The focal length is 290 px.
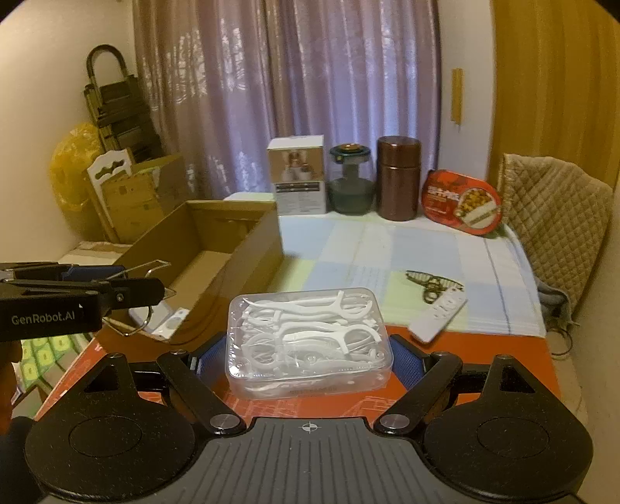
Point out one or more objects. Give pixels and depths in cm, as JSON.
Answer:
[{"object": "dark jar", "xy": [350, 180], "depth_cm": 66.8}, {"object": "brown canister", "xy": [399, 178], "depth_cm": 62.7}, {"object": "white product box", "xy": [297, 175], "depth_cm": 67.2}]

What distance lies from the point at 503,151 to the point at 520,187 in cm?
10.5

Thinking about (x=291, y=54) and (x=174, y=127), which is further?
(x=174, y=127)

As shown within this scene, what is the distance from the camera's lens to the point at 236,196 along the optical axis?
873mm

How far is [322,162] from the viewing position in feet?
2.127

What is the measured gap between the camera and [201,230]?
0.606 m

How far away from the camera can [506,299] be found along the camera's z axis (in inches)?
17.26

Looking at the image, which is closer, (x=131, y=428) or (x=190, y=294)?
(x=131, y=428)

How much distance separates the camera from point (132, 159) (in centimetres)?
137.9

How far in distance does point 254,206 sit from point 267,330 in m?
0.430

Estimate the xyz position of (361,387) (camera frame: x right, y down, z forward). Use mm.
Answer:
(23, 52, 118)

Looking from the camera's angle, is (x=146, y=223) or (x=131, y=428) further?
(x=146, y=223)

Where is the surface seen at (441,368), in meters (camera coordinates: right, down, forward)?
(0.041, 0.031, 0.080)

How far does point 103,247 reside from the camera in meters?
1.275

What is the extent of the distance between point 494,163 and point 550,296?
1.418ft

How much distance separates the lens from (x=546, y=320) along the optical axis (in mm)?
692

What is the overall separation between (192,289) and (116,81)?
6.208 feet

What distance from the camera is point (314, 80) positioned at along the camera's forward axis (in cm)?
129.5
